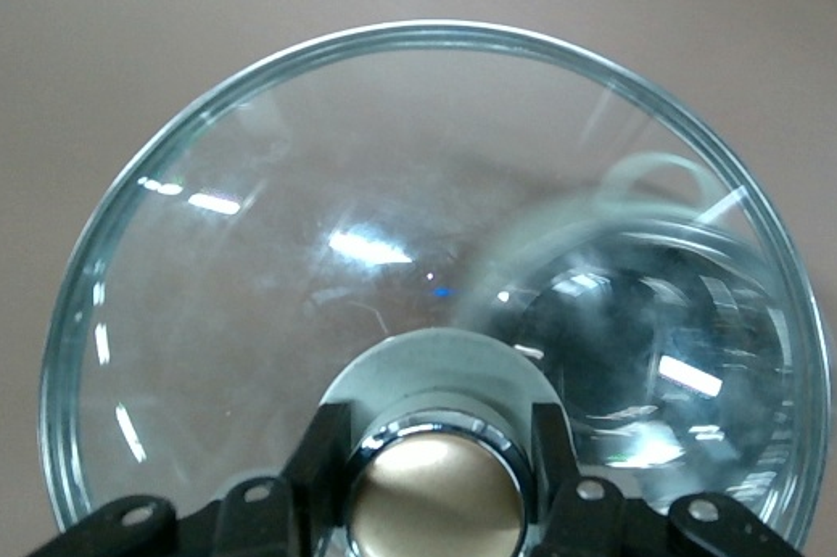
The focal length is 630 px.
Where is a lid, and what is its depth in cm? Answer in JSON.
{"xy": [618, 258], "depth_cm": 22.4}
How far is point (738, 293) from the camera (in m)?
0.21
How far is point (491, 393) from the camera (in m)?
0.15
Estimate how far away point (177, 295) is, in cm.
22.5
